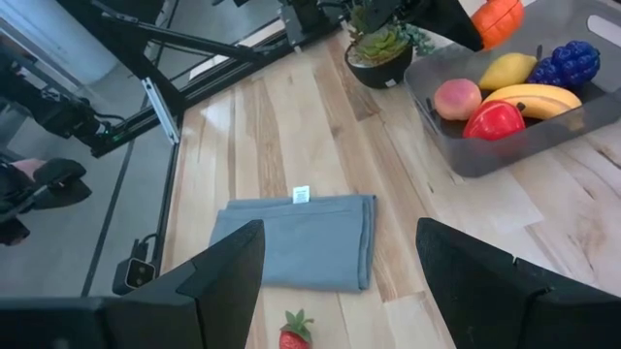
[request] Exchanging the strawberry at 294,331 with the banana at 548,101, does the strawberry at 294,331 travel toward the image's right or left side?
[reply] Right.
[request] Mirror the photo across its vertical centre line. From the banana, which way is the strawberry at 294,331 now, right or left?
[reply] Right.
